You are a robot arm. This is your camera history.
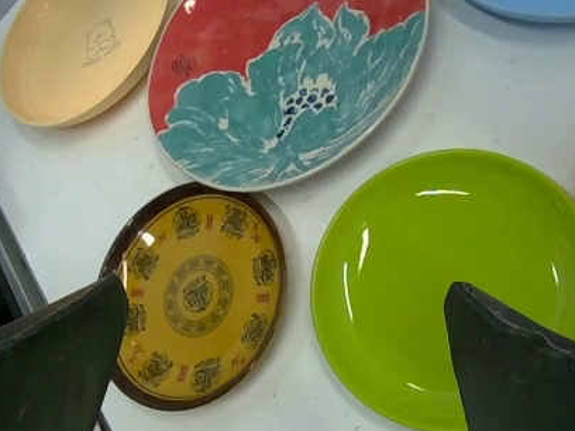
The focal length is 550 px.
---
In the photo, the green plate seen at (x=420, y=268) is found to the right of the gripper.
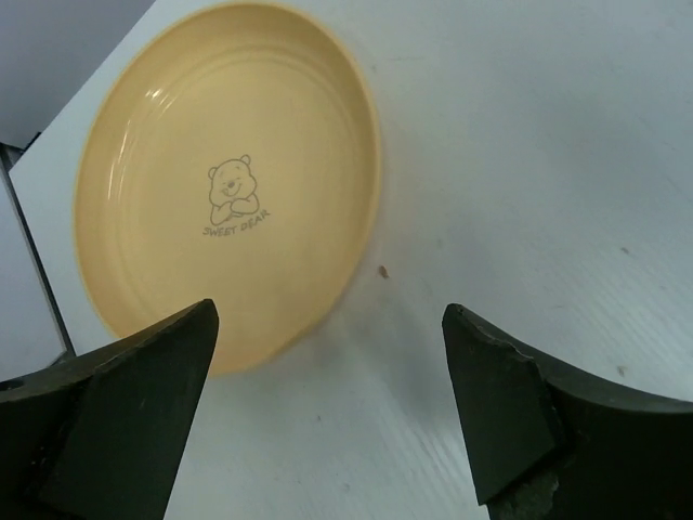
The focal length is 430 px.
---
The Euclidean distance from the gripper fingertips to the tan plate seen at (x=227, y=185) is 12.6 centimetres.
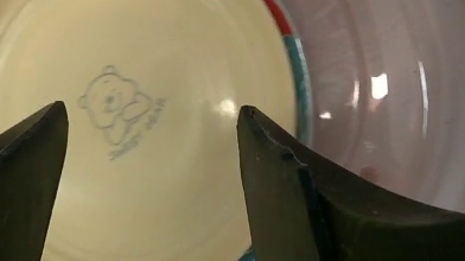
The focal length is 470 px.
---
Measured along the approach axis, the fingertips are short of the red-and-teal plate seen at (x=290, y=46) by 6.1 centimetres.
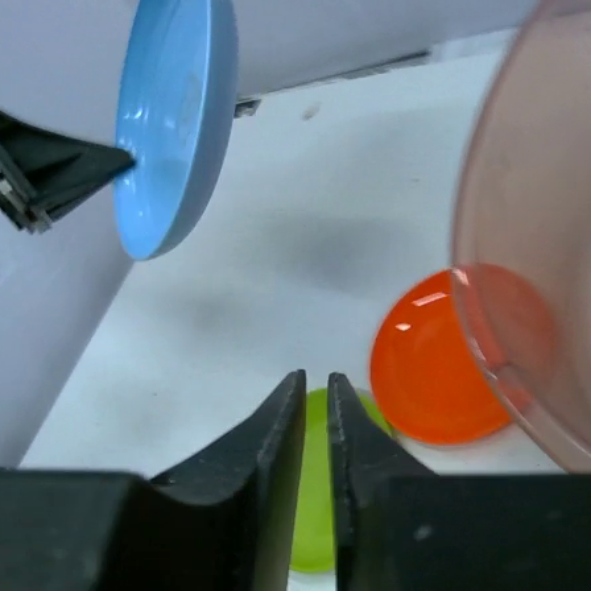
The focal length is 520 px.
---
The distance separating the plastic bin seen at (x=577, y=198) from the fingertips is 34.8 centimetres.
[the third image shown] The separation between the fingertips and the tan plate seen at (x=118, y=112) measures 10.7 centimetres.
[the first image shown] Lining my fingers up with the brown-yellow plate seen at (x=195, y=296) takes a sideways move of 6.9 centimetres left.
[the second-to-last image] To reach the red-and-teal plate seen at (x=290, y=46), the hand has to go right.
